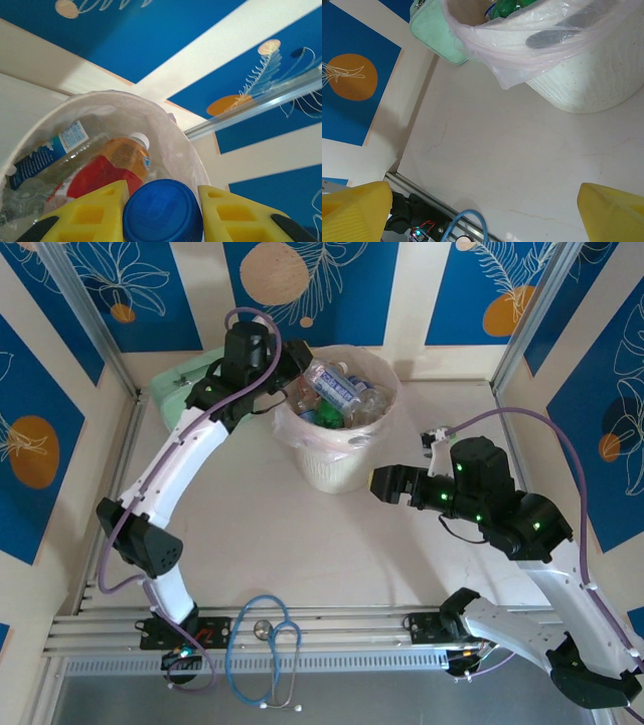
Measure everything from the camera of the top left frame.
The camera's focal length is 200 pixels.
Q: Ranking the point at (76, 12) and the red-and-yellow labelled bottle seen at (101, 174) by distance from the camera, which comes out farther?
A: Farther: the point at (76, 12)
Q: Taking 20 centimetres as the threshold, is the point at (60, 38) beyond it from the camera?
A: Yes.
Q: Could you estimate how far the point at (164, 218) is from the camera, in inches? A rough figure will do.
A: The point at (164, 218) sits about 3 inches away.
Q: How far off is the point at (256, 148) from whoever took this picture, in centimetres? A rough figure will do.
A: Looks like 68 centimetres.
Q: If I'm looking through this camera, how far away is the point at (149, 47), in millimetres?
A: Its depth is about 432 millimetres.
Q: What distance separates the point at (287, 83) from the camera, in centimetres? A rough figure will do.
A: Close to 62 centimetres.
